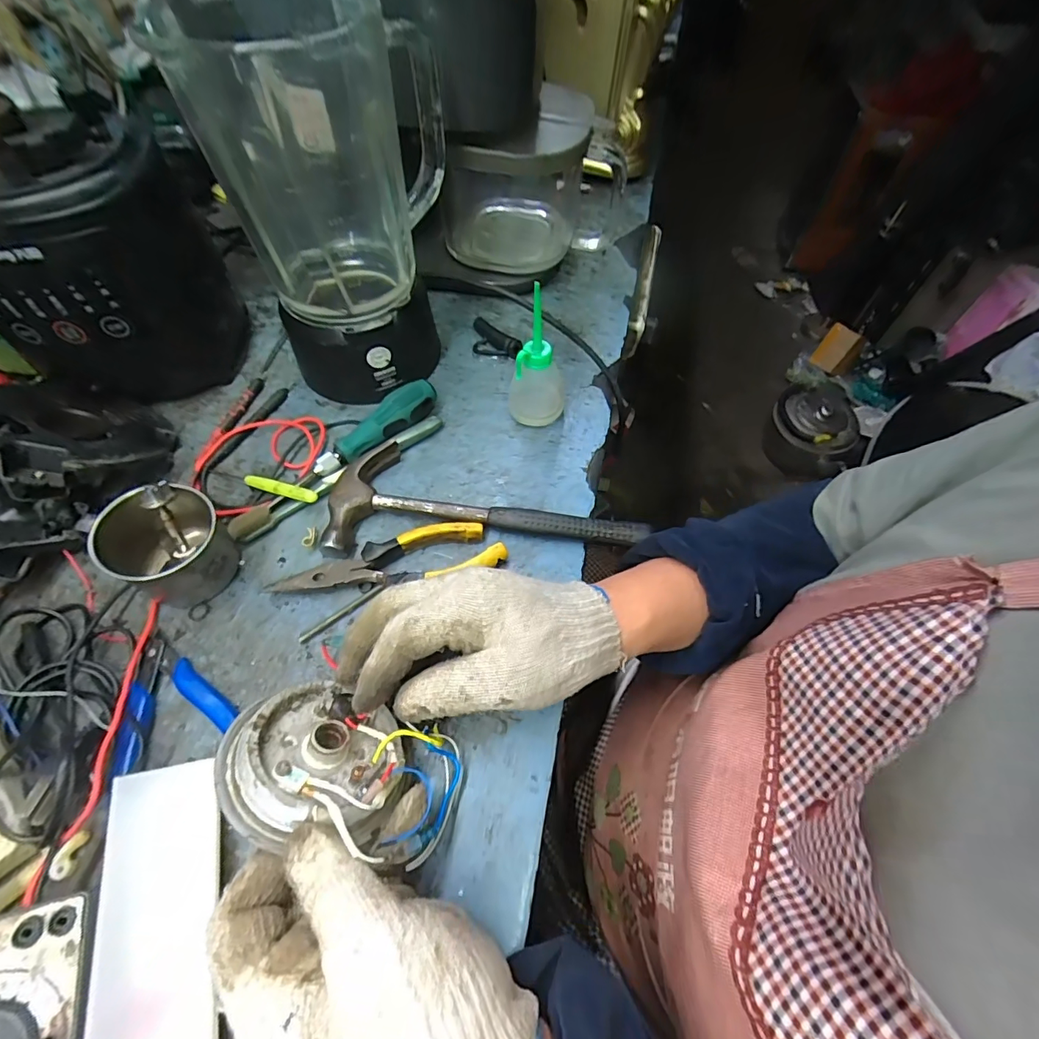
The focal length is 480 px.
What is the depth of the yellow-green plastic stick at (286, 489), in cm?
38.1
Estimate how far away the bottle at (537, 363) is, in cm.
39.7
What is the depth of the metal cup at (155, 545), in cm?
33.0
